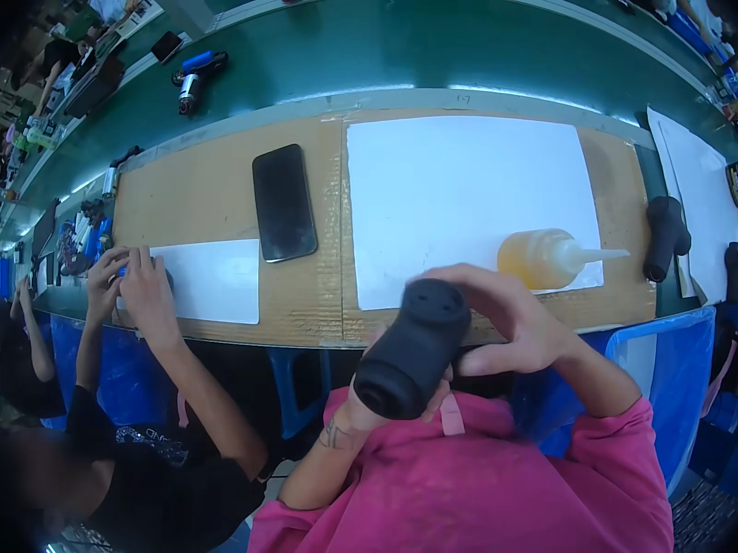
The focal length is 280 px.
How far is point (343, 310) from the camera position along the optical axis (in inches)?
12.78

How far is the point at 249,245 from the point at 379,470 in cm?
33.2

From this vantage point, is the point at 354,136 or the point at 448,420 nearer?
the point at 354,136

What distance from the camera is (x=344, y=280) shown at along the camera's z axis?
32.6cm

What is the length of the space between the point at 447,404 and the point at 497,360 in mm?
240

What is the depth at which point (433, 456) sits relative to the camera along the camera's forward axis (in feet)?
1.036

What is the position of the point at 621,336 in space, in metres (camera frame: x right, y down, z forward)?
(0.361, 0.087, 0.277)

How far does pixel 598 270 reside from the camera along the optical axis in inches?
11.16

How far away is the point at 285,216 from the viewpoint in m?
0.325

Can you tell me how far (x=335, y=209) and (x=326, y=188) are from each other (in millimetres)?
30

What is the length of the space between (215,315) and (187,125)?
1.185 ft

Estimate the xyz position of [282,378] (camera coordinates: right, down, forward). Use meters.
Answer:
(-0.203, 0.238, 0.615)

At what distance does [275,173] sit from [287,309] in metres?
0.171

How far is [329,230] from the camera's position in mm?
328

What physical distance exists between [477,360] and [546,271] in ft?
0.386

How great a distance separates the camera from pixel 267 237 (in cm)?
33.0

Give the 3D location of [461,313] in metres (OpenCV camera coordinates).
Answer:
(0.060, 0.024, 0.175)

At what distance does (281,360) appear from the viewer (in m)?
0.620

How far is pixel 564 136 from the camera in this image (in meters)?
0.288
